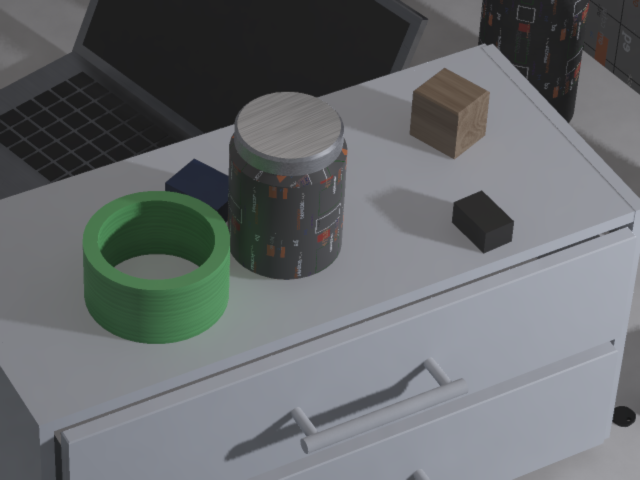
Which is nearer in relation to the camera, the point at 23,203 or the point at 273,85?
the point at 23,203

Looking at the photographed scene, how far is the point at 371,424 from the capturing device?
1725 mm

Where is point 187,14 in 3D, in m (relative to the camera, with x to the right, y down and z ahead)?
(-0.110, -0.187, 2.177)

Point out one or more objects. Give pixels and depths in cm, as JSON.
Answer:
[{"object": "jar", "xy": [286, 185], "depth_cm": 167.7}]

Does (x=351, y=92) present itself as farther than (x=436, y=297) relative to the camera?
Yes

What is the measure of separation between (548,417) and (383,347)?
7.87 inches

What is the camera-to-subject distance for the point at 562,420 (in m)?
1.898

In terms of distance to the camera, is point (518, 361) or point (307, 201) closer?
point (307, 201)

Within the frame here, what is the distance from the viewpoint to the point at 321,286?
5.699 ft

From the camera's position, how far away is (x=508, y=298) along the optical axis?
177.4 cm

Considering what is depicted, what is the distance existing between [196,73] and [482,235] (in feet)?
1.595

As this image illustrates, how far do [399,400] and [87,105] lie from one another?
0.541 m

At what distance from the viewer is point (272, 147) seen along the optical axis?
1675mm

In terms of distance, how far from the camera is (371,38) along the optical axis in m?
2.058

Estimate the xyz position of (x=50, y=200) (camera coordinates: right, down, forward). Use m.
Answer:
(-0.184, -0.027, 1.790)

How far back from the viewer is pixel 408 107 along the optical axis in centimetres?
187.9

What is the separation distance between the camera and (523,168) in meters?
1.834

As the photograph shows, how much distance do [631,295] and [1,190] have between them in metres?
0.552
